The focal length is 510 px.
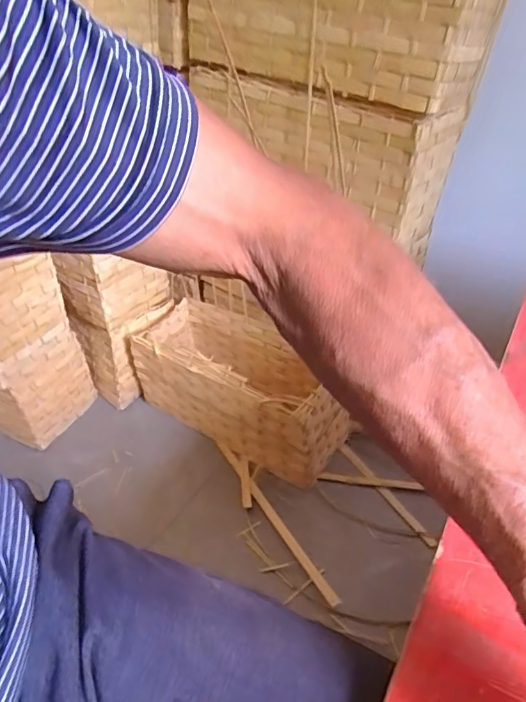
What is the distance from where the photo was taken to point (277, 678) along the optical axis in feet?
0.921

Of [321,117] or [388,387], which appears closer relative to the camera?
[388,387]

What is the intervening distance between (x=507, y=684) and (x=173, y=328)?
0.954 meters

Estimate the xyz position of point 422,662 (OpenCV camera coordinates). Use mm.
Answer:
(91, 179, 285)

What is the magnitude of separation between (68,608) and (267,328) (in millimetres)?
775

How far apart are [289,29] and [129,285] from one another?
512 millimetres

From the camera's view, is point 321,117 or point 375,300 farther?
point 321,117

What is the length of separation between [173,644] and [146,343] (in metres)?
0.749

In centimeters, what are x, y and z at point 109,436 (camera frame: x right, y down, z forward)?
(-32.6, 18.1, 105.6)

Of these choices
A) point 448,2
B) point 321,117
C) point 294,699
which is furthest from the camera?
point 321,117

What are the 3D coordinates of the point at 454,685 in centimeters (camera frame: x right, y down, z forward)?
(10.7, 18.6, 27.7)

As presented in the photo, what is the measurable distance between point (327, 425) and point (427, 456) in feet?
2.286

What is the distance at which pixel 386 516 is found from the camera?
0.930 meters

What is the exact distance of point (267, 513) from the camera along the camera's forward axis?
92.6 centimetres

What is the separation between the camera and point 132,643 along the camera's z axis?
0.289 metres

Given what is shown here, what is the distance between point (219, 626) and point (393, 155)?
0.679 meters

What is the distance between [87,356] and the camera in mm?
1120

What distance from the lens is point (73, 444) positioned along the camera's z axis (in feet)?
3.355

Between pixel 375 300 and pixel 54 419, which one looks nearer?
pixel 375 300

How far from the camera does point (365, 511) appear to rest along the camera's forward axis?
0.939m

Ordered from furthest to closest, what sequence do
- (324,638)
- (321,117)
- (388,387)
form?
(321,117) > (324,638) > (388,387)

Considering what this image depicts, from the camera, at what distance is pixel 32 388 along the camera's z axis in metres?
0.962

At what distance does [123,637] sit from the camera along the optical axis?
292 mm
